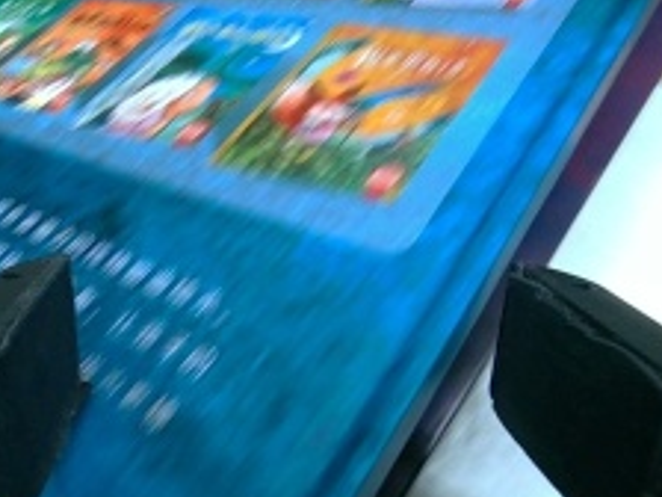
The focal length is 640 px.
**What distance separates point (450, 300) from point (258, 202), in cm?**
4.6 cm.

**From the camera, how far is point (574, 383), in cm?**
8.4 cm.

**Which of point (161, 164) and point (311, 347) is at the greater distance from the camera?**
Point (161, 164).

